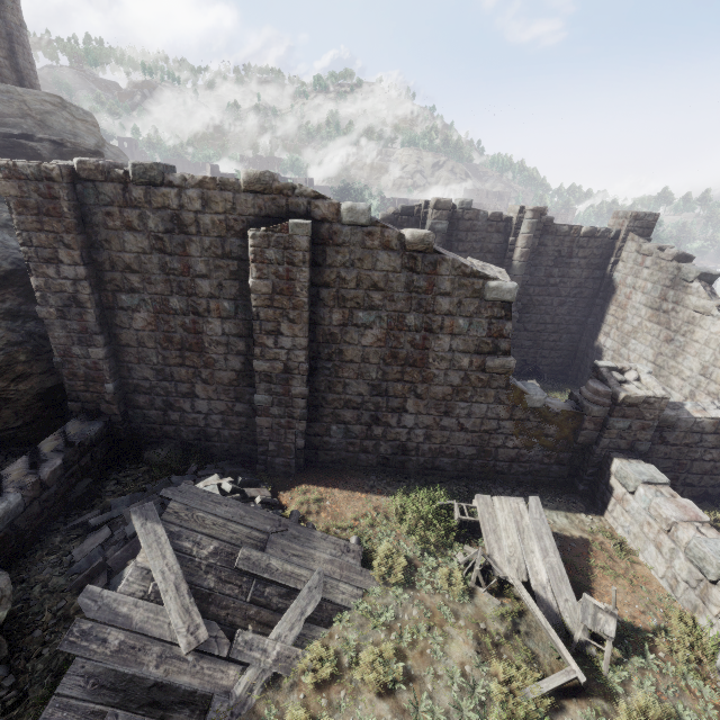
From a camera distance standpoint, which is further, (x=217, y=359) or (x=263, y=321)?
(x=217, y=359)

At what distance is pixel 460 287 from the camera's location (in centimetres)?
848

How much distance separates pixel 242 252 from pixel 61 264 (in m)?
3.99

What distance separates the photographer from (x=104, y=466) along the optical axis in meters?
9.57

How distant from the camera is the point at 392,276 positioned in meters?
8.38

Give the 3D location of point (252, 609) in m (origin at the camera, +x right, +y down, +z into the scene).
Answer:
(-1.85, 4.29, 6.19)

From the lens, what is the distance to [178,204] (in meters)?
7.77

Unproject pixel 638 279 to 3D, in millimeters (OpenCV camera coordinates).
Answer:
(12061, -3484, 15594)

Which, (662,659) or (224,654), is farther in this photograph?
(662,659)

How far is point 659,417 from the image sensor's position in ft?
31.1

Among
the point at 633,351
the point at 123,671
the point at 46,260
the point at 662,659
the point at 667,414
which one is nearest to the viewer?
the point at 123,671

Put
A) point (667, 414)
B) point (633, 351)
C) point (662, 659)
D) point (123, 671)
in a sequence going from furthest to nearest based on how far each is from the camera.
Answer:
point (633, 351)
point (667, 414)
point (662, 659)
point (123, 671)

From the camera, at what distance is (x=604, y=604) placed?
6805mm

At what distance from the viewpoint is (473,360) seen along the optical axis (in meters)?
9.24

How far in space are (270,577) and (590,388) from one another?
916 centimetres

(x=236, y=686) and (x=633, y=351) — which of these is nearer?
(x=236, y=686)

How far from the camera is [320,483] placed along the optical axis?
32.8ft

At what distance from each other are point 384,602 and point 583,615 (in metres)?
3.62

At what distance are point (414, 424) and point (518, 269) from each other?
35.6 feet

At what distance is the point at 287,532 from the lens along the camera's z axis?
7309mm

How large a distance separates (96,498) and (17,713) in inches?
173

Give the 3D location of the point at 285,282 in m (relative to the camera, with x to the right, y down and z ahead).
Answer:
(-1.67, -1.72, 8.05)

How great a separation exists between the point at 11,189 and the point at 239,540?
8.45 meters
